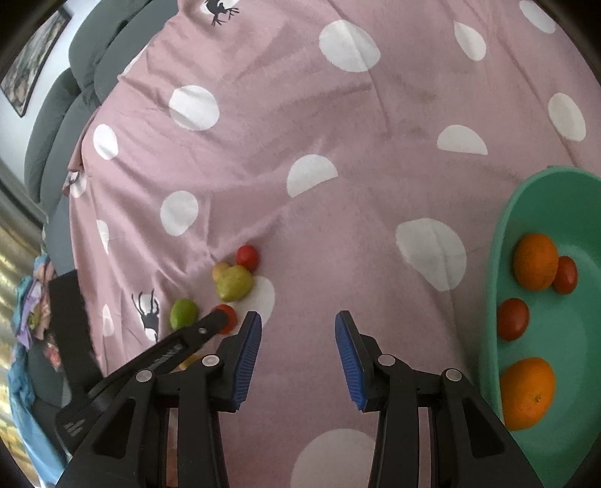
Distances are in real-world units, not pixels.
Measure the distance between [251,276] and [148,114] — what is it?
0.868 ft

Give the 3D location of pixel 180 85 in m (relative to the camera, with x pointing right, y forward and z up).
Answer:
(-0.146, 0.198, 0.210)

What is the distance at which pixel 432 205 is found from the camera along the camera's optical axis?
17.7 cm

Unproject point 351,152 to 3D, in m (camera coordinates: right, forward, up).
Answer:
(0.065, 0.264, 0.131)

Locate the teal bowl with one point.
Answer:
[503,232]

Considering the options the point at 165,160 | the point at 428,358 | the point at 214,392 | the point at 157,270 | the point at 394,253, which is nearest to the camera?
the point at 214,392

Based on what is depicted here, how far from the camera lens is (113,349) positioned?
1.021ft

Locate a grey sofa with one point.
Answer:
[56, 123]

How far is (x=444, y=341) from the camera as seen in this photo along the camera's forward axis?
0.350 ft

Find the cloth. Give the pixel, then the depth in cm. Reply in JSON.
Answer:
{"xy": [338, 130], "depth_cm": 25.0}

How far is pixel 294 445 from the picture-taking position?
0.136 metres

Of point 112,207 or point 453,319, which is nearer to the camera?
point 453,319

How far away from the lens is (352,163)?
266 millimetres

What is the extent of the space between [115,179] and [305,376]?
1.333 feet

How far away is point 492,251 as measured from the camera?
0.079m

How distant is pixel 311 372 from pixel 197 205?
26.6 centimetres

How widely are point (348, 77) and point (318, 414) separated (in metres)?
0.329

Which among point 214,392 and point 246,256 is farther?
point 246,256

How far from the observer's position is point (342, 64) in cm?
18.8

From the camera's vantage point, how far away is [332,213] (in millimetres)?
222
